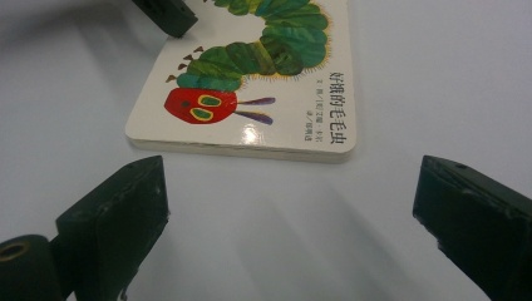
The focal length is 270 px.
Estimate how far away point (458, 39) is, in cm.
19.6
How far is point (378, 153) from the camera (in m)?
0.15
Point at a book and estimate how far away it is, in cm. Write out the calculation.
Location: (251, 82)
Edge pixels: (147, 80), (351, 80)
Span in the image = 351 − 147 = 204 px
Physical span ≈ 12.9 cm
Distance from the camera = focal length × physical span / span in the image = 270 × 12.9 / 204 = 17.1 cm
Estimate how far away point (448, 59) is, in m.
0.18
